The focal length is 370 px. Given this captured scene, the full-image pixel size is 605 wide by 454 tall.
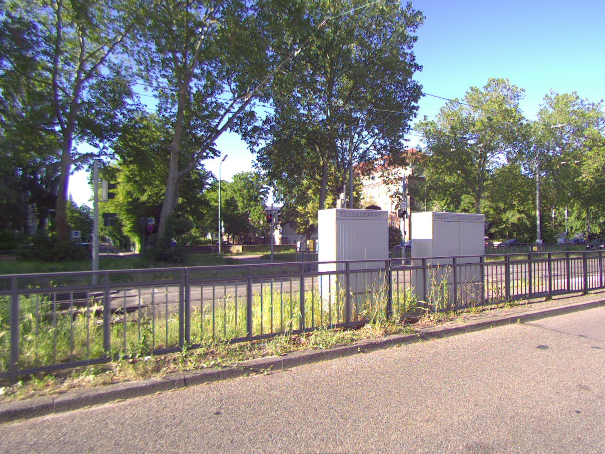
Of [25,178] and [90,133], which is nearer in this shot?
[90,133]

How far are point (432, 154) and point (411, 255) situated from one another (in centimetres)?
3645

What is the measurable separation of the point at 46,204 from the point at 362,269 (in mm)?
47042

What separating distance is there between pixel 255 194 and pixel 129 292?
64.0 metres

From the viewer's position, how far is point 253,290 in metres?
9.23

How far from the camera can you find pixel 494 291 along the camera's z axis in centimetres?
715

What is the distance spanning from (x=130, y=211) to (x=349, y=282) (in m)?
49.6

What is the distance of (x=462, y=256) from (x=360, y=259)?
97.0 inches

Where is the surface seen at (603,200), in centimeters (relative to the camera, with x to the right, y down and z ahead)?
(4174, -358, 4898)

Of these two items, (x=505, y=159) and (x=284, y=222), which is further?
(x=284, y=222)

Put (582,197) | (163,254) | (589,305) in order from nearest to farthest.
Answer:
(589,305) < (163,254) < (582,197)

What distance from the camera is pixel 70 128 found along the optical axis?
24.3 meters

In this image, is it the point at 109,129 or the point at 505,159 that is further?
the point at 505,159

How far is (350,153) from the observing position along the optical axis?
32.5 meters

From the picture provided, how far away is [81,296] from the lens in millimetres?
9004

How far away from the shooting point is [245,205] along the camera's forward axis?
243 ft

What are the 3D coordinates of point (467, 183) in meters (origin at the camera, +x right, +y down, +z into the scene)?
(17.78, -4.50, 39.08)

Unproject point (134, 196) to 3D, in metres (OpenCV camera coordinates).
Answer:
(-19.39, -3.32, 44.54)

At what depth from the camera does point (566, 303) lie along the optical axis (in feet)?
22.0

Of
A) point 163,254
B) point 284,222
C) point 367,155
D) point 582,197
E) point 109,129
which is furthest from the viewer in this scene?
point 284,222

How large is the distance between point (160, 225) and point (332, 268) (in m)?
16.8

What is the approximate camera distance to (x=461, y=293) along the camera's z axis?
6.44 meters

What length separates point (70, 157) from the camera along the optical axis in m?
21.9
